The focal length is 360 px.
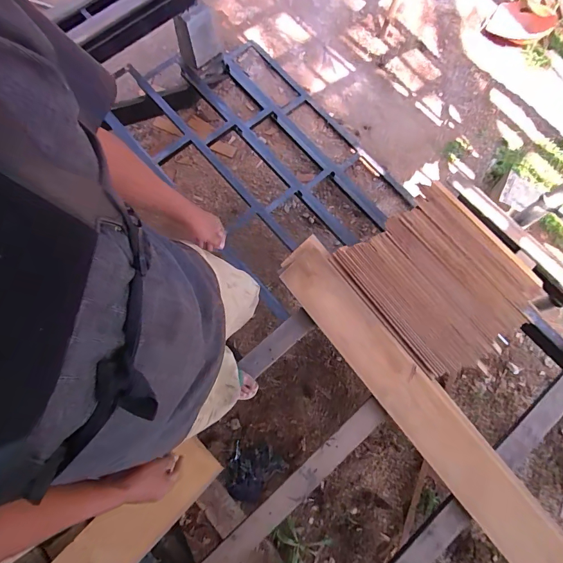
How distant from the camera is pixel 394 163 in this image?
2.537m

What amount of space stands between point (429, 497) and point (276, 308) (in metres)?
1.421

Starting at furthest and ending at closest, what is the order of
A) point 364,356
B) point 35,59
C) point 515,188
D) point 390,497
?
point 515,188 → point 390,497 → point 364,356 → point 35,59

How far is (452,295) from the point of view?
4.746 feet

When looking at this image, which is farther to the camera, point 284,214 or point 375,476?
point 284,214

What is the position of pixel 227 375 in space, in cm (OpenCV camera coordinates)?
(-15.9, 27.4, 105.7)

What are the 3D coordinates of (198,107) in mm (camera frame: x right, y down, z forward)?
(-595, -1247, 2579)

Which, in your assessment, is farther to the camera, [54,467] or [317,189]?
[317,189]

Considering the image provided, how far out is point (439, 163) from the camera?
255.3 cm

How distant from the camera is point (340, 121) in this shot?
261.0cm

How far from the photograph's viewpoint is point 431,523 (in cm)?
129.9

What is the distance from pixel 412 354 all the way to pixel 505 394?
49.72 inches

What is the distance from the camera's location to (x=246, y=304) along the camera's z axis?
778mm

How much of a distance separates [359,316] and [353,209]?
4.024 ft

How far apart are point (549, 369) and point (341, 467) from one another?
1.438 m

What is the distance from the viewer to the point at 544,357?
7.451ft

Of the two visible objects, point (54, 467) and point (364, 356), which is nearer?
point (54, 467)

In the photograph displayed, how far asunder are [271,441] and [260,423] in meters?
0.114

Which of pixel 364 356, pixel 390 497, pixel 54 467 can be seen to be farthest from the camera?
pixel 390 497

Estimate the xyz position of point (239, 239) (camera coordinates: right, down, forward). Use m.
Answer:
(-0.272, -0.272, 2.335)

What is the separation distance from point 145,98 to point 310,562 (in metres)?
2.953

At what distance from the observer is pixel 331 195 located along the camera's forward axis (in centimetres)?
247.8

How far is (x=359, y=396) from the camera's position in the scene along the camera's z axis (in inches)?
83.96
